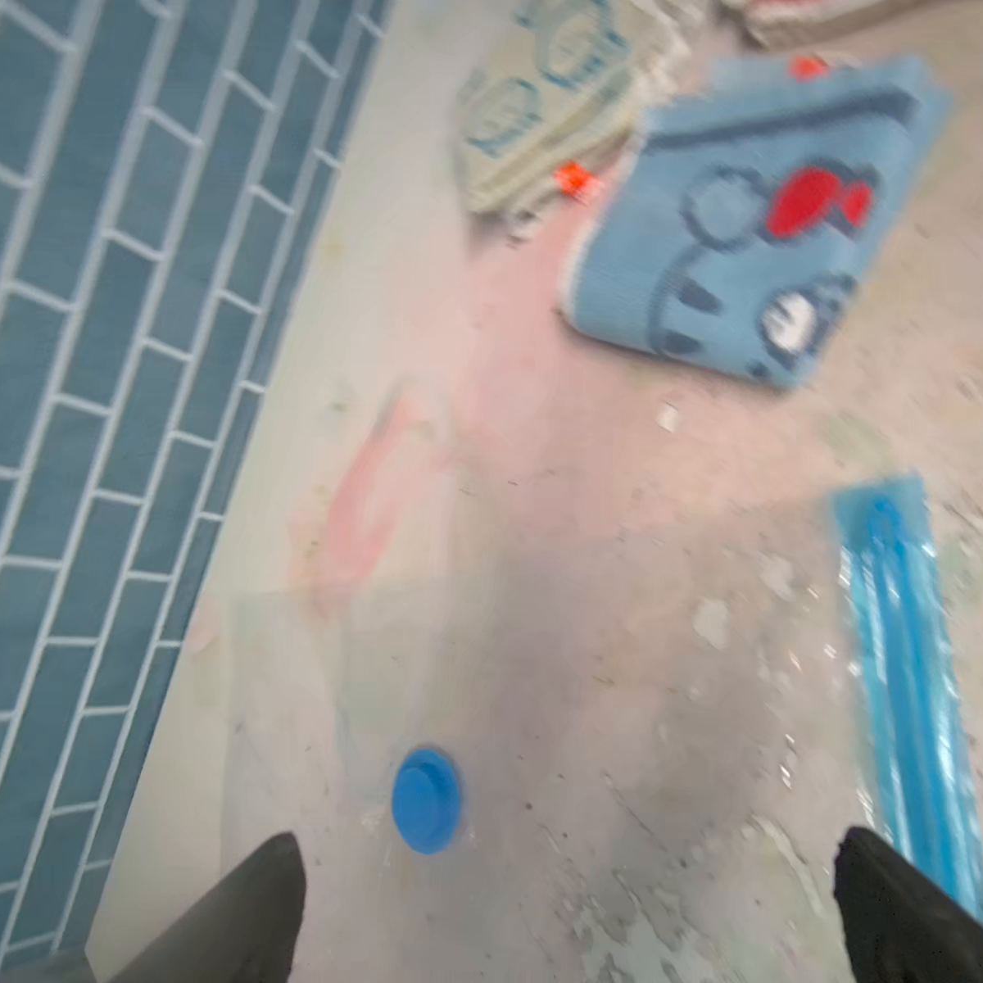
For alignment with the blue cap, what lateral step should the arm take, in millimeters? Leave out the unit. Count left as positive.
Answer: +82
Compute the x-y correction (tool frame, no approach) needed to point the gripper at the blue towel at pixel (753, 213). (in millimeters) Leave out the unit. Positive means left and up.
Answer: (-86, +93)
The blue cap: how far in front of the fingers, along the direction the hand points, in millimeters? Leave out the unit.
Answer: 152
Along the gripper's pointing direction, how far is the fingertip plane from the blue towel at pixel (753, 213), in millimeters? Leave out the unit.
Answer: 227
